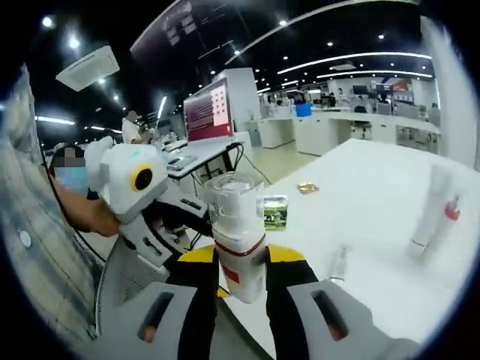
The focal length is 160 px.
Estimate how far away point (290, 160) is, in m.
2.786
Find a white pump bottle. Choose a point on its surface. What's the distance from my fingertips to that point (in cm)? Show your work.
Where the fingertips would meet: at (254, 241), depth ~ 12.8 cm
White pump bottle: at (236, 240), depth ~ 8.5 cm
Forward = object depth - fingertip depth = 8.5 - 12.8 = -4.3 cm
Right of the fingertips ~ -1.4 cm
Down from the fingertips ~ -1.9 cm
Total distance = sqrt(forward**2 + right**2 + down**2) = sqrt((-4.3)**2 + (-1.4)**2 + (-1.9)**2) = 4.9 cm
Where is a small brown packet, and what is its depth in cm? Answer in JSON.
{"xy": [306, 187], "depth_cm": 50.4}
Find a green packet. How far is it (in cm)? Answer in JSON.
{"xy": [275, 213], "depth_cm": 42.3}
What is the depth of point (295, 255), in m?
0.084
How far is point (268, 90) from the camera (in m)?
5.173
